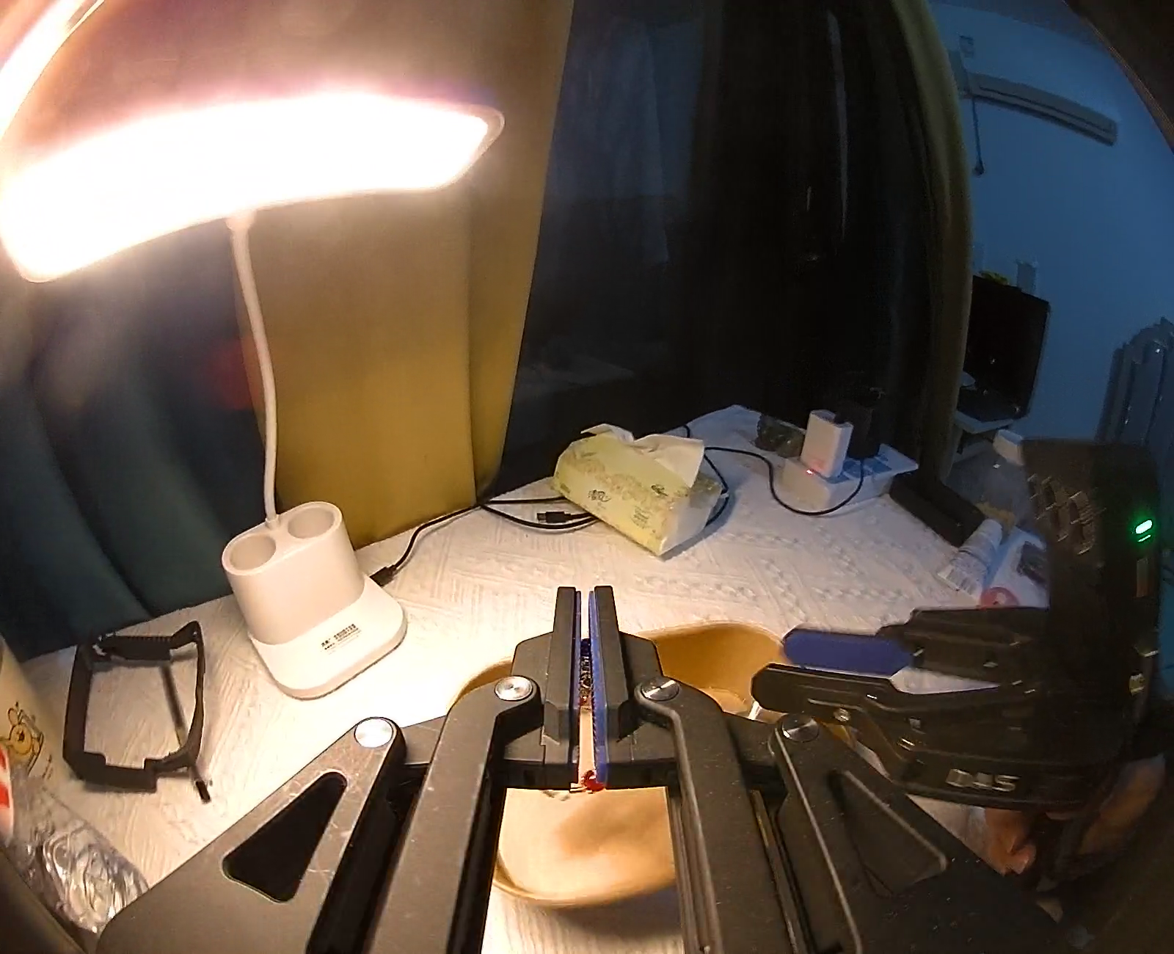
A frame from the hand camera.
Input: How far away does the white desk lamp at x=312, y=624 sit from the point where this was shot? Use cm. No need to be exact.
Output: approximately 24 centimeters
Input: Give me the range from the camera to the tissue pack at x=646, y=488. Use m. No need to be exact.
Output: approximately 0.34 meters
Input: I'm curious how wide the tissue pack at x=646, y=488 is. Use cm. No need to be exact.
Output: approximately 9 centimeters
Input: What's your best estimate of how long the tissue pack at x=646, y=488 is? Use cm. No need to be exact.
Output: approximately 12 centimeters
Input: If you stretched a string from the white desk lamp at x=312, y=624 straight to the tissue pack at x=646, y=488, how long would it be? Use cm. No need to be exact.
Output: approximately 26 centimeters
